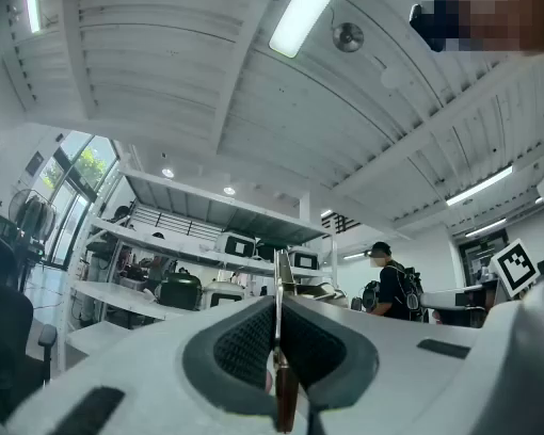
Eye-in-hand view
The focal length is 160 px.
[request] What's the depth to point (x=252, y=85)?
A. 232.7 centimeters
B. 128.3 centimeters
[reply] B
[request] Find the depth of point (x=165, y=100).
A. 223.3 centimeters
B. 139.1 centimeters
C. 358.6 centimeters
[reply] B
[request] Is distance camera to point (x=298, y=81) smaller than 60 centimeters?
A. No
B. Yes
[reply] A
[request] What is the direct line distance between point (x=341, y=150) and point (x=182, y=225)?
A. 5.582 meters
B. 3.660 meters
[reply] A
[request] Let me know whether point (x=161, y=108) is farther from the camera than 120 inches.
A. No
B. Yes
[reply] A
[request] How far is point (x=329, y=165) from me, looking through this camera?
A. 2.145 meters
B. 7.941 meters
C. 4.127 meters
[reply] A
